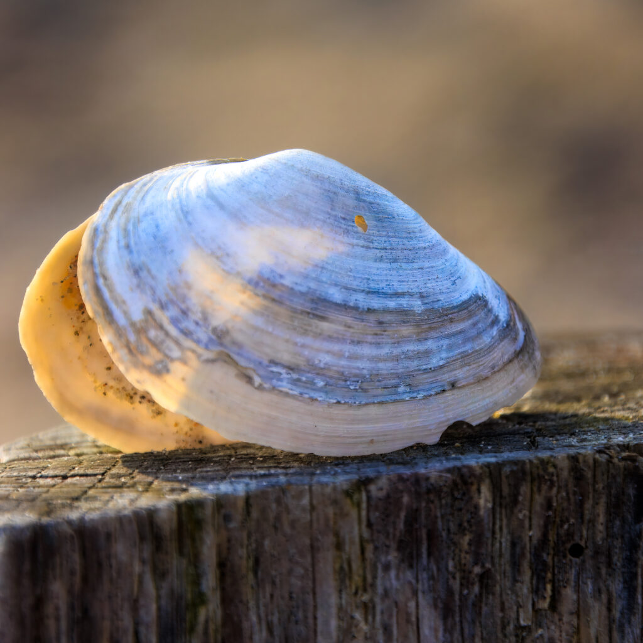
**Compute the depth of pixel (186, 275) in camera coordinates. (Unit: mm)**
approximately 137 millimetres

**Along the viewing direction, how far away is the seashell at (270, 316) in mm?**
approximately 134 millimetres

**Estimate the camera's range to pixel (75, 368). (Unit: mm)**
approximately 151 millimetres

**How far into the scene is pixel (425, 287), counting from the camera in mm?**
approximately 143 millimetres

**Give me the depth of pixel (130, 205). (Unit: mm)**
approximately 148 millimetres

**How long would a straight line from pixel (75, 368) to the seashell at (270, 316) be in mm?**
approximately 37 millimetres

